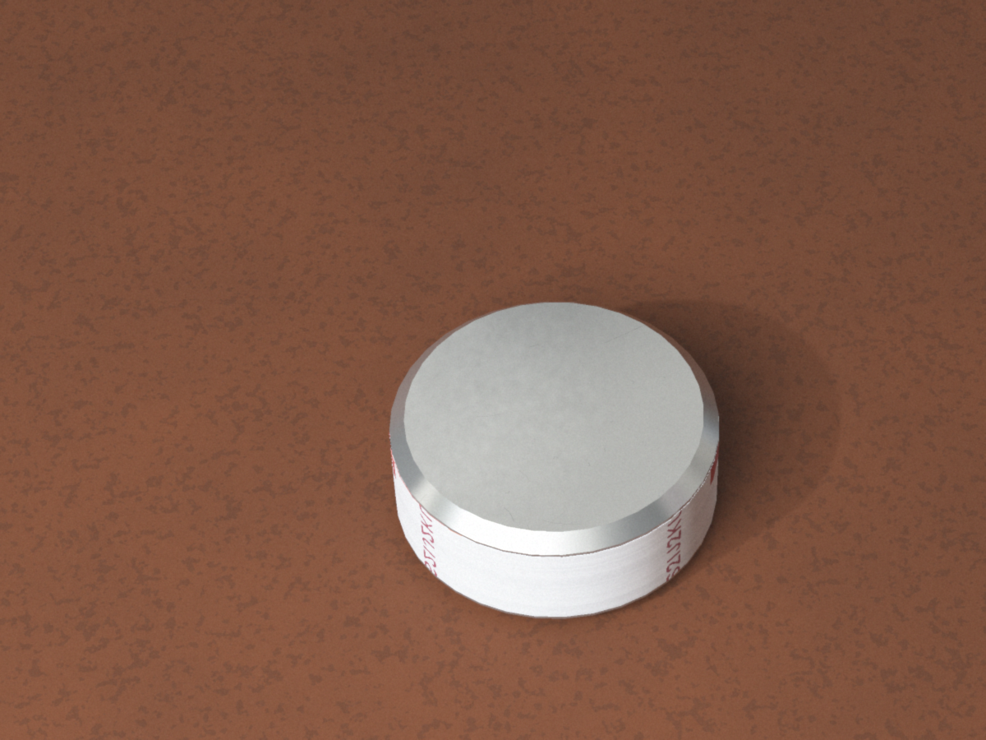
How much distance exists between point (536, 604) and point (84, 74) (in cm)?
25.5

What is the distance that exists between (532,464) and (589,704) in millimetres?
62

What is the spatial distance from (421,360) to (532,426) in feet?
0.125

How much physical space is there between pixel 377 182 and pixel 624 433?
0.150 metres

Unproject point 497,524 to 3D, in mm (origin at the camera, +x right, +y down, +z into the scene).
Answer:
(1, 38, 650)

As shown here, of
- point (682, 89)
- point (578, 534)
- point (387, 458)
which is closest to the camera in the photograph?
point (578, 534)

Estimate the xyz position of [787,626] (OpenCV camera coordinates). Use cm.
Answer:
(7.5, 6.5, 66.9)

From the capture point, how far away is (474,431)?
670 mm

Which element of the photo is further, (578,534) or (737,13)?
(737,13)

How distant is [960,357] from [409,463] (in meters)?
0.165

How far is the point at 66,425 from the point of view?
0.723 m

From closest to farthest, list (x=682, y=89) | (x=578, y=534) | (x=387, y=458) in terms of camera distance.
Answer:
1. (x=578, y=534)
2. (x=387, y=458)
3. (x=682, y=89)

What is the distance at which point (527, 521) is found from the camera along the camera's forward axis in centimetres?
65.0

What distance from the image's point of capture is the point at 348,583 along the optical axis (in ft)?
2.243

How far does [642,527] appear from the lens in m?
0.652

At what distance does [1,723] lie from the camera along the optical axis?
2.162 ft

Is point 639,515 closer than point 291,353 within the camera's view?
Yes

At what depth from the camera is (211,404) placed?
726 mm

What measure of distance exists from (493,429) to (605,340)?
0.042m

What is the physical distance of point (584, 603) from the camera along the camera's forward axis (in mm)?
665

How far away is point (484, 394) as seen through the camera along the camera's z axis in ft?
2.225

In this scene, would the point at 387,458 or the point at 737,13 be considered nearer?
the point at 387,458

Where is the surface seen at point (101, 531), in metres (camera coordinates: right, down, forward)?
(-0.104, 0.043, 0.698)
